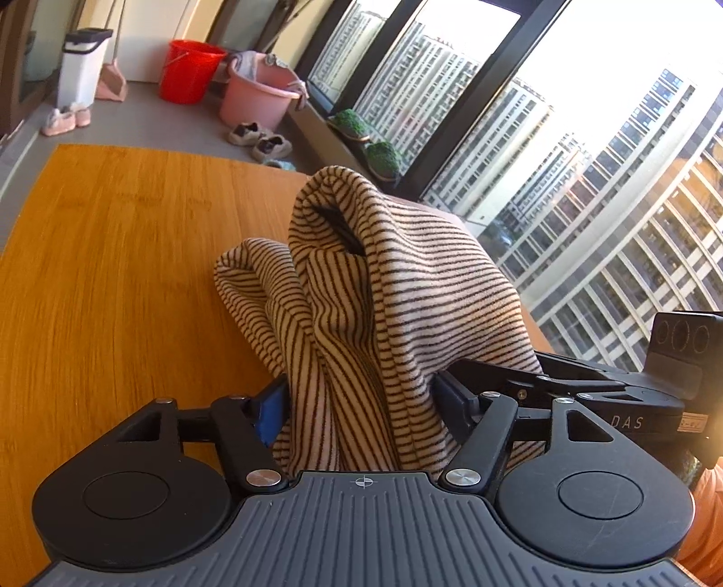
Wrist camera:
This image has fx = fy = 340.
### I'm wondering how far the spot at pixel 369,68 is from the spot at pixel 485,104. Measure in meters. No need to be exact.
0.73 meters

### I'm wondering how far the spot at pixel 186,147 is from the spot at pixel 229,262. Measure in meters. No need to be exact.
1.31 meters

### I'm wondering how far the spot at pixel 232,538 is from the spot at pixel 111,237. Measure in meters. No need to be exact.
0.20 meters

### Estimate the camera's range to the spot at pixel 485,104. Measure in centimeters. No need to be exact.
95 centimeters

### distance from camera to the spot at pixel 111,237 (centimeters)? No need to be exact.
17 centimeters

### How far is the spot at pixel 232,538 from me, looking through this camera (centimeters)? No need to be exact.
4 centimeters

